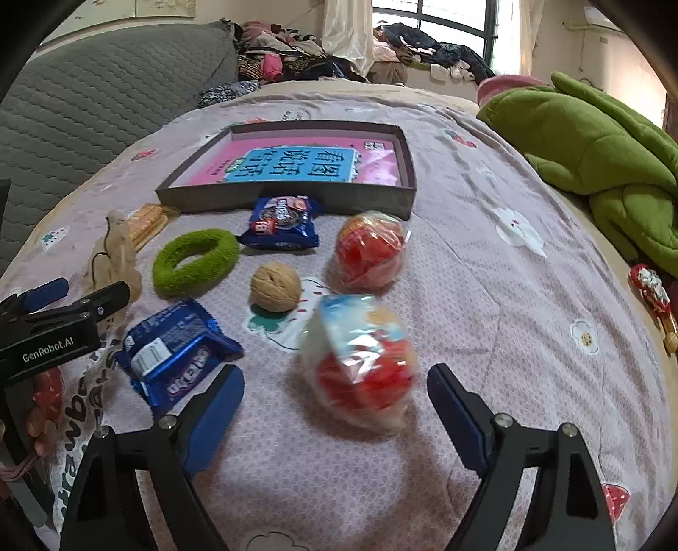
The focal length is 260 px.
1. depth of the surface at (201, 239)
(in inches) Reply in plain English.
By my estimate, the surface at (201, 239) is 7.9 in from the camera.
2. In terms of distance from the camera, by what margin does the tray seen at (296, 189) exceed the surface at (220, 234)? (in inches) Reply in plain English.
The distance from the camera to the tray seen at (296, 189) exceeds that to the surface at (220, 234) by 1.3 in.
3. How far away does the surface at (114, 296) sit from the point where this was shot? (in inches) Reply in plain English.
From the lens, the surface at (114, 296) is about 4.9 in away.
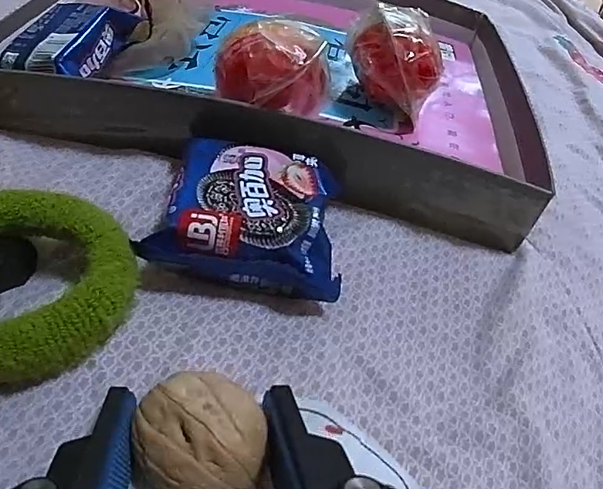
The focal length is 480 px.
4. depth of the walnut seen at (200, 438)
(in inches) Reply in plain English.
By my estimate, the walnut seen at (200, 438) is 3.7 in from the camera.
5. In terms of distance from the camera, by what margin does the surface at (299, 119) exceed the surface at (200, 483)? (in inches) Reply in plain English.
The distance from the camera to the surface at (299, 119) exceeds that to the surface at (200, 483) by 3.4 in.
6. How far away does the surface at (462, 251) sit from the point where this was shot? (in inches) Reply in plain English.
From the lens, the surface at (462, 251) is about 7.6 in away.
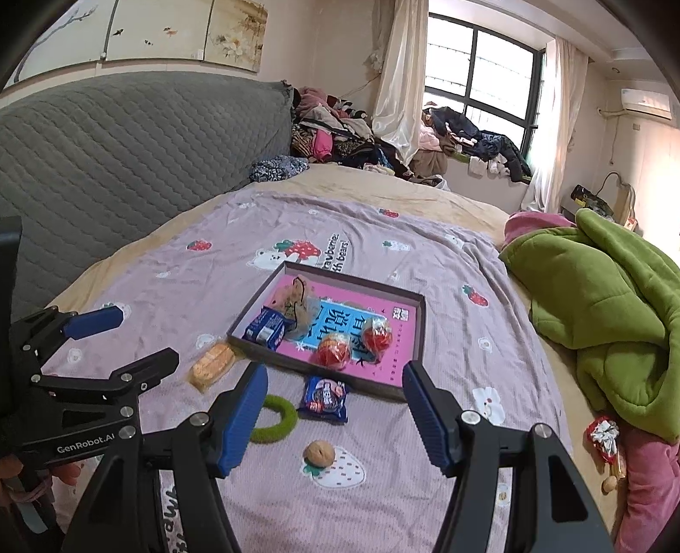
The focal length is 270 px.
7. depth of the surface at (551, 381)
(in inches) Reply in plain English.
By my estimate, the surface at (551, 381) is 14.6 in from the camera.
8. In terms of distance from the camera, by what margin does the orange biscuit pack seen at (212, 361) exceed the walnut seen at (320, 453)? (in inches) Reply in plain English.
The distance from the camera to the orange biscuit pack seen at (212, 361) exceeds that to the walnut seen at (320, 453) by 3.6 in.
9. How far away does the surface at (345, 486) sit from the point where this was shot? (in inches) Reply in plain English.
From the lens, the surface at (345, 486) is about 9.1 in away.
